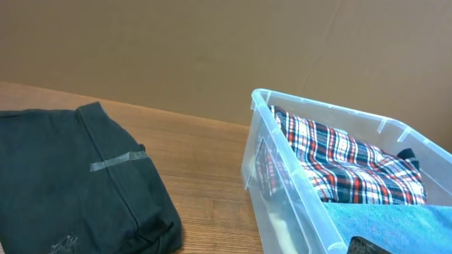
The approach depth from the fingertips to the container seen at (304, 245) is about 10 centimeters.
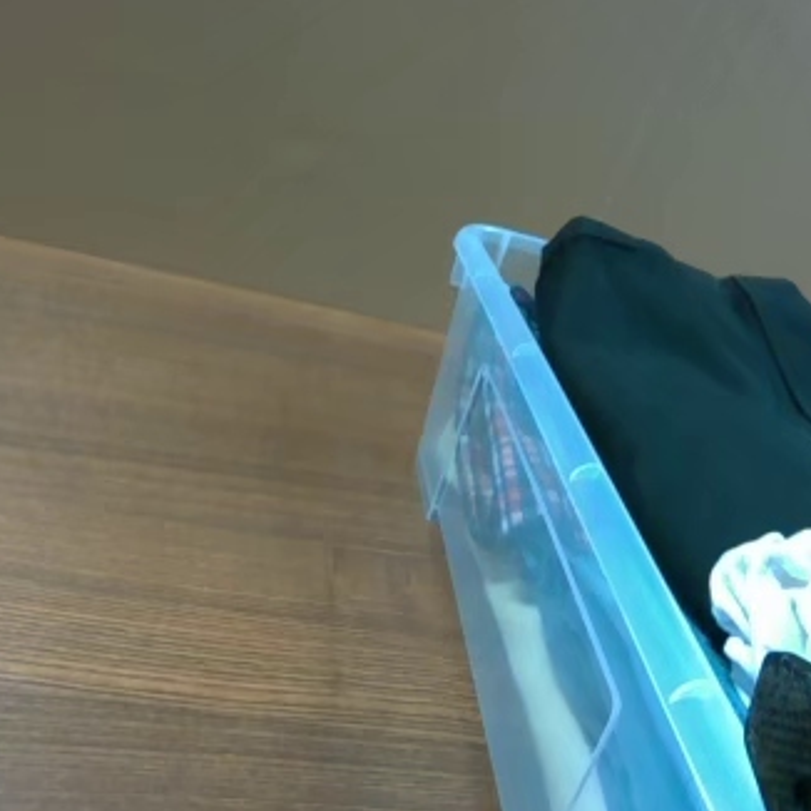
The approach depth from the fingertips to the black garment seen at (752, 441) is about 22 centimeters.
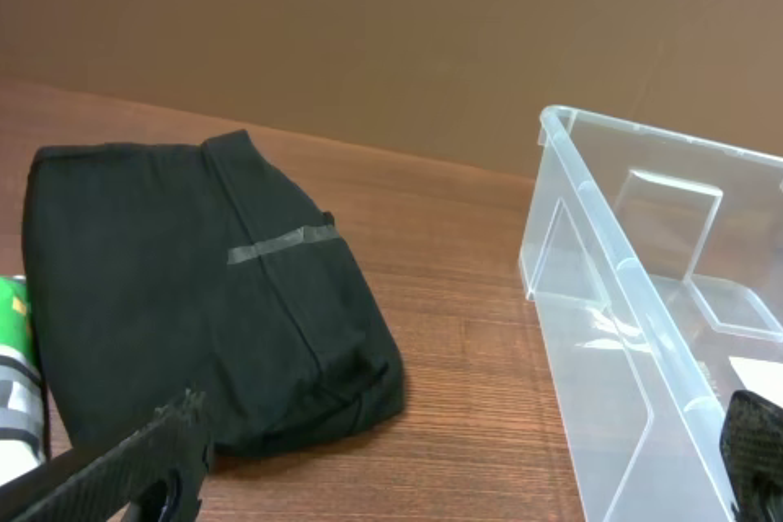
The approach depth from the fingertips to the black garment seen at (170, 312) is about 16 centimeters.
